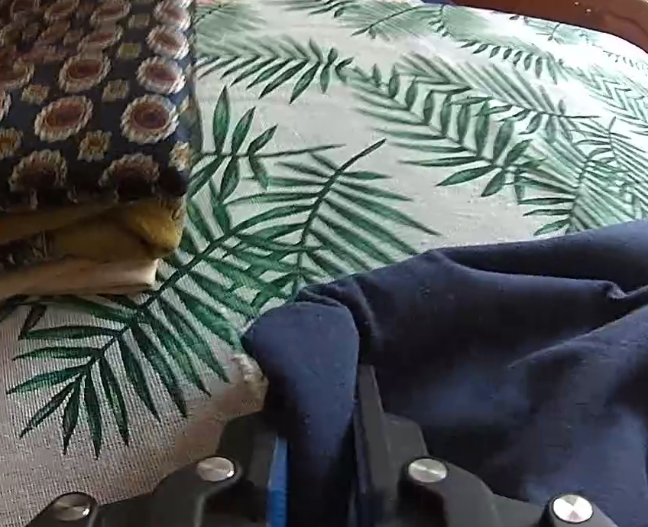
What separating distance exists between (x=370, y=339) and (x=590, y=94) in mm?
281

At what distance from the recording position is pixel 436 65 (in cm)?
26.2

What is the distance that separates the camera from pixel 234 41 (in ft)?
0.80

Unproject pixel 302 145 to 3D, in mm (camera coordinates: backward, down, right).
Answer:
(-190, -48, -9)

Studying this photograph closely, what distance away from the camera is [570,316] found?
12.5cm

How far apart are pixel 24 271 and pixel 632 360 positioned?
0.18 meters

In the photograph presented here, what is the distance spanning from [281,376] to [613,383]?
9.1 cm

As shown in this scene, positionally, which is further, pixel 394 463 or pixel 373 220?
pixel 373 220

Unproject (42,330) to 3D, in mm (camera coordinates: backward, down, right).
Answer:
(-125, 20, -86)

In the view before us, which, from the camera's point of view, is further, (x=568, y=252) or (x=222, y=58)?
(x=222, y=58)

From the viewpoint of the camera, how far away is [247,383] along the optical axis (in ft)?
0.41

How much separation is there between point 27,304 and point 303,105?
0.476 feet

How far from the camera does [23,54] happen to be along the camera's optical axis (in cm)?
11.9

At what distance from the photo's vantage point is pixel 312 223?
0.537 ft

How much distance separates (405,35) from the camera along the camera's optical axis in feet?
0.94

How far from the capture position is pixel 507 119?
0.23 meters

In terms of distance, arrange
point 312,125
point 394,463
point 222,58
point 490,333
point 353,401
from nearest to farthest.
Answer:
1. point 394,463
2. point 353,401
3. point 490,333
4. point 312,125
5. point 222,58

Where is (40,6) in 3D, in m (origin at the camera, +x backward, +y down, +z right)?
(-0.138, -0.100, -0.110)

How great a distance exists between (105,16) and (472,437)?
16.6 cm

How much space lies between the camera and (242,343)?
0.397 feet

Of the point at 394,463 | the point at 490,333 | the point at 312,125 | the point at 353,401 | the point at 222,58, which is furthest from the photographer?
the point at 222,58

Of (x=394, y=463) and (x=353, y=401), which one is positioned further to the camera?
(x=353, y=401)

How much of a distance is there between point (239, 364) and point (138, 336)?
3.1cm
